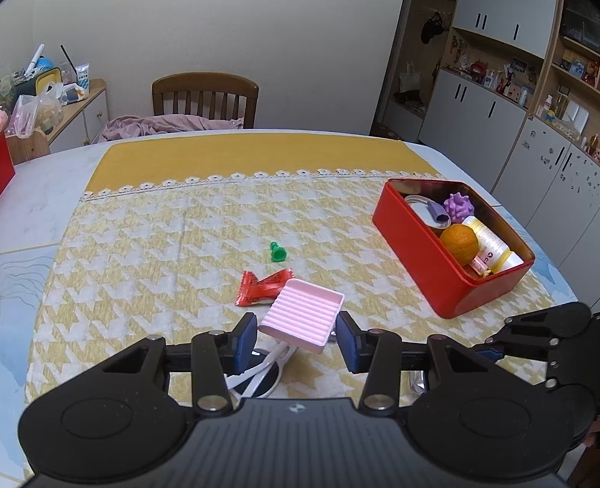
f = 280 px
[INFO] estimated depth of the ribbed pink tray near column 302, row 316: 164 millimetres
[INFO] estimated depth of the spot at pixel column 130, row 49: 771 millimetres
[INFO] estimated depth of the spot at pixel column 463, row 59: 1985 millimetres
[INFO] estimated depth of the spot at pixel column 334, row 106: 1282 millimetres
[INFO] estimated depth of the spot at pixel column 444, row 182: 401 millimetres
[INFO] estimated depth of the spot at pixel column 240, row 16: 848 millimetres
